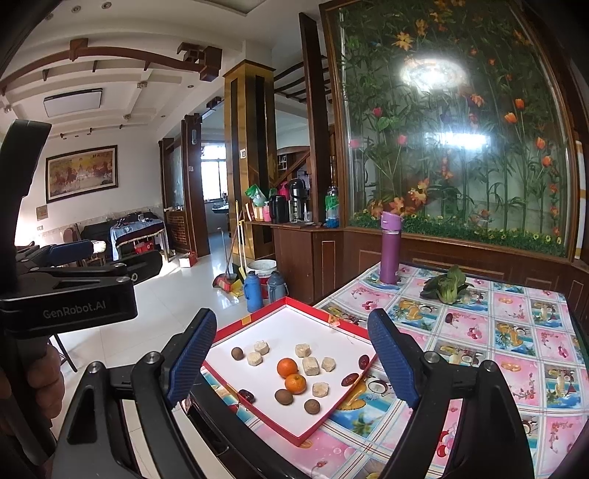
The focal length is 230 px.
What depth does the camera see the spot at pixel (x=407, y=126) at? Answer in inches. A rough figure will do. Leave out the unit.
48
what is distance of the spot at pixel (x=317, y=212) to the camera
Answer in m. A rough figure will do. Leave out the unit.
1.80
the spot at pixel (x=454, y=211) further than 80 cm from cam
Yes.
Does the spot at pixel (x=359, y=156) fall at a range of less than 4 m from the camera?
Yes.
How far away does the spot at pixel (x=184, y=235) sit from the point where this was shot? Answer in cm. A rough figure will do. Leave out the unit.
382
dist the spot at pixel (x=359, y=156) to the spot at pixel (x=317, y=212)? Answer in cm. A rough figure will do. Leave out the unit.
56
